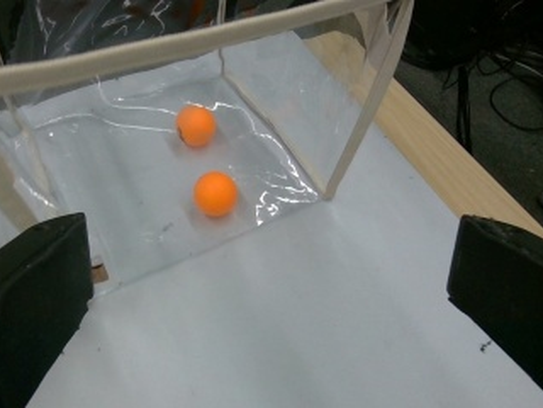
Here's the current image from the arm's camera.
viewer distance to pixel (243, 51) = 18.4 in
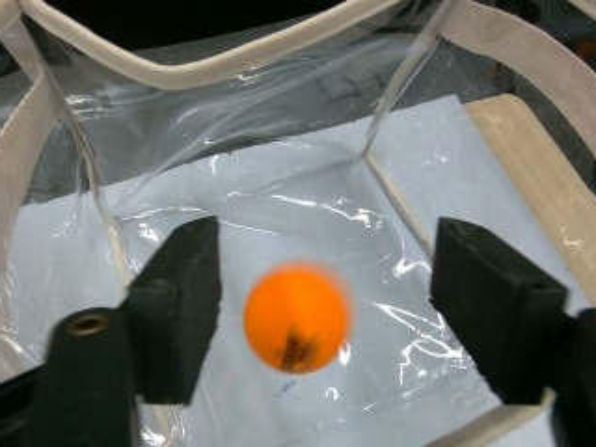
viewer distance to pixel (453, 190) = 14.8 in
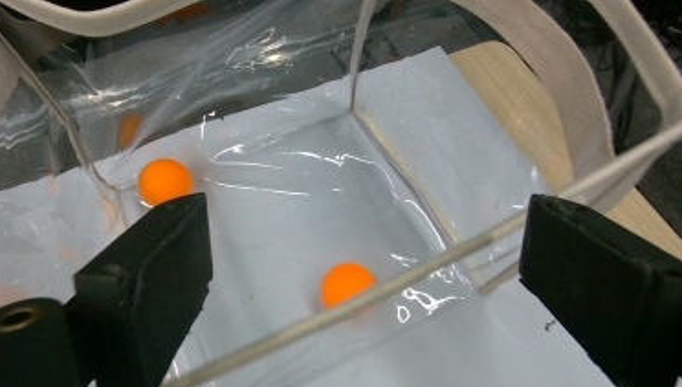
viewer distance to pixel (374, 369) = 11.3 in
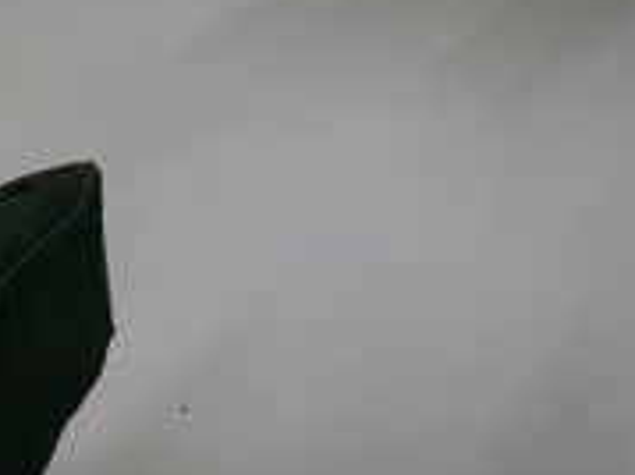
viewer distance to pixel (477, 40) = 11.2 in
